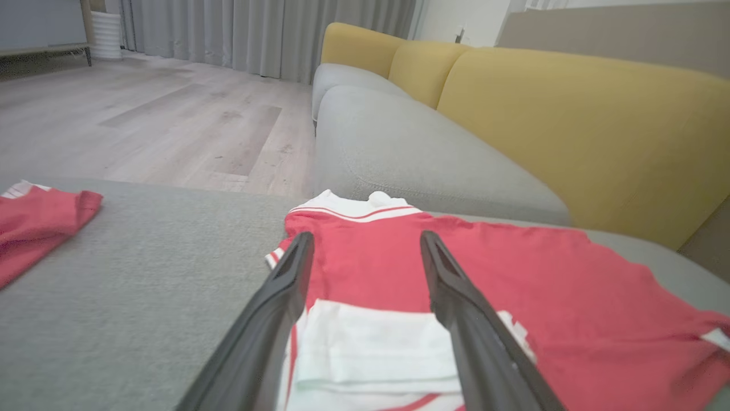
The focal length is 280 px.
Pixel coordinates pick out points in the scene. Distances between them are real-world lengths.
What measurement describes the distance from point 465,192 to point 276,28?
10.951ft

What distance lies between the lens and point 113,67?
2111 millimetres

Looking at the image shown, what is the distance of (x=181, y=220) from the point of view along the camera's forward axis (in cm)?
24.8

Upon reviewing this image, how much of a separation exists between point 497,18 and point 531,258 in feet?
6.127

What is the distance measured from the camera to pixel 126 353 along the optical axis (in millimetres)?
142

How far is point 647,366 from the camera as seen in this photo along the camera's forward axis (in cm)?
19.0

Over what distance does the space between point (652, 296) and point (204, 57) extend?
3.909 meters

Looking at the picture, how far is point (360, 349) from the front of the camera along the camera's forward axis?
16.0 centimetres

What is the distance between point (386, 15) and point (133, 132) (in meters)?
2.945

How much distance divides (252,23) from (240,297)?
362.8 cm

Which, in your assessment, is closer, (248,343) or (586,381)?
(248,343)

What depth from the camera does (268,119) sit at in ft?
5.910

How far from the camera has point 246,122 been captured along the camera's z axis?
165.1cm

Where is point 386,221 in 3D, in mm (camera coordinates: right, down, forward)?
(24, 3, 303)

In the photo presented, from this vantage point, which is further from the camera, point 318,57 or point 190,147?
point 318,57

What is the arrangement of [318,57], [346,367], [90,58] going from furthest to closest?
1. [318,57]
2. [90,58]
3. [346,367]

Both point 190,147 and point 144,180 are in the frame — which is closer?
point 144,180

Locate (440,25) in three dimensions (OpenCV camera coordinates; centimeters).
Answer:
(64.7, -166.3, 234.9)

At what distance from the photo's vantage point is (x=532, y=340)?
0.656ft

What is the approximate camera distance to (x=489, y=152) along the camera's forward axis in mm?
799

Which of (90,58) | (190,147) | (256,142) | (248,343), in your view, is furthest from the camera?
(90,58)

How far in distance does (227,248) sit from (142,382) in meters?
0.110

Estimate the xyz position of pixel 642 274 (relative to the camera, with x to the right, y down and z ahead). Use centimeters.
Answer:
(34.2, 6.9, 32.9)
